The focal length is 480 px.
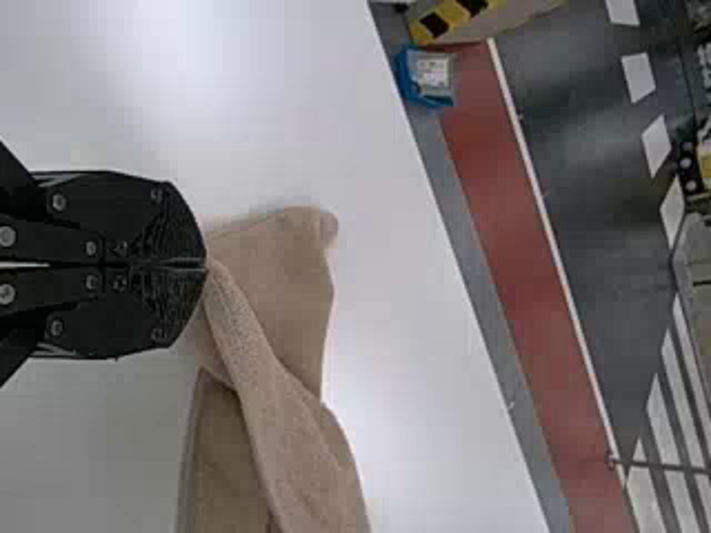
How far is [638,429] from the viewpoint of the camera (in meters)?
3.697

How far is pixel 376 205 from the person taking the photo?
49.7 cm

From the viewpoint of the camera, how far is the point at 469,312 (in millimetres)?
597

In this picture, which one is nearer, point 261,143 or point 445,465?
point 261,143

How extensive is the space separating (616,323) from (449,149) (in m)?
2.395

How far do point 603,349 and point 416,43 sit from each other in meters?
2.503

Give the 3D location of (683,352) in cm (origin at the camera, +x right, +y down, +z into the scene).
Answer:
(369.2, 96.4, 531.0)

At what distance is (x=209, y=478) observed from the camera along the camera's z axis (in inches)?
12.64

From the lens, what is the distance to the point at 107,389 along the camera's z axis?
29.7 centimetres

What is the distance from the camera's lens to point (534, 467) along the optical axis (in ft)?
7.677

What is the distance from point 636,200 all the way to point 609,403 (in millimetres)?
2583

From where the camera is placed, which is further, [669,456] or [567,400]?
[669,456]

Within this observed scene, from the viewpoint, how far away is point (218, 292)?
1.048 feet

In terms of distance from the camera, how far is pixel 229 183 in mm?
375

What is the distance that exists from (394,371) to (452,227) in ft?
5.661

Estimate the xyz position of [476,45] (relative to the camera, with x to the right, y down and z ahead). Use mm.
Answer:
(679, -1240, 2666)

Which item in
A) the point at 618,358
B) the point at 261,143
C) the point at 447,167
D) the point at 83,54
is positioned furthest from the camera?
the point at 618,358

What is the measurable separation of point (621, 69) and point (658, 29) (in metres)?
4.096

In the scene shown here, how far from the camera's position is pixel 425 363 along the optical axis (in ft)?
1.694

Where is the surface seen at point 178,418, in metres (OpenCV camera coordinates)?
(-0.118, 0.102, 0.322)

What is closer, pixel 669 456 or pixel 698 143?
pixel 669 456

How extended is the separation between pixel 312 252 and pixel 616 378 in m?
3.757

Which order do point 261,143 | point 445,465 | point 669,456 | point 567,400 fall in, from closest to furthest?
1. point 261,143
2. point 445,465
3. point 567,400
4. point 669,456
